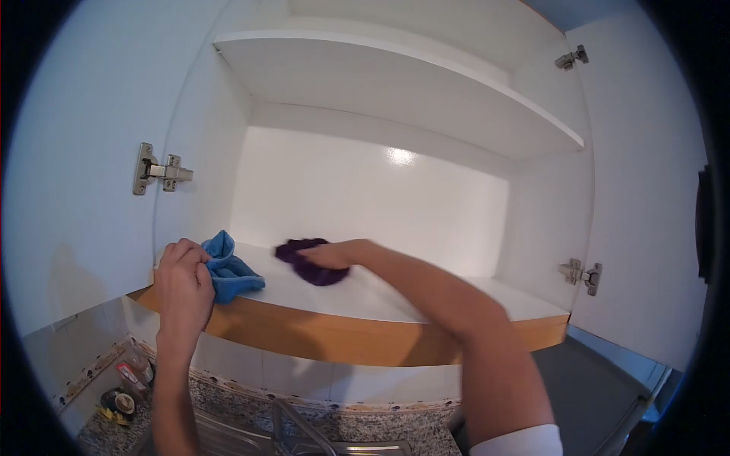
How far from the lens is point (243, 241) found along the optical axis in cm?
48.9

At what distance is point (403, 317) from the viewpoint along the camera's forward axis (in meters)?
0.256

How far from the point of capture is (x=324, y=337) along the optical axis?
0.829 feet

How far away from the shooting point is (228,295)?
22.5cm

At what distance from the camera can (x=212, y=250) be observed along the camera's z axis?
11.01 inches

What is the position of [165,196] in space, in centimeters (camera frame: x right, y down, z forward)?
(-26.7, -3.8, 23.9)

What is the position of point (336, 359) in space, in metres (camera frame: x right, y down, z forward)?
(-0.028, 0.173, 0.261)

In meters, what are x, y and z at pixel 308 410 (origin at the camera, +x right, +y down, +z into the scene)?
(-0.159, 0.593, 0.553)

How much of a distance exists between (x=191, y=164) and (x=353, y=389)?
0.753m

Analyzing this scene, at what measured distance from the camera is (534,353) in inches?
11.73

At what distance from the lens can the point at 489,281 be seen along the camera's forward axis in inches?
21.92

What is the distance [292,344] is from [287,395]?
0.502m

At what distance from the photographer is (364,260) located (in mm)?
339

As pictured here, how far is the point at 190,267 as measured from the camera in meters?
0.206
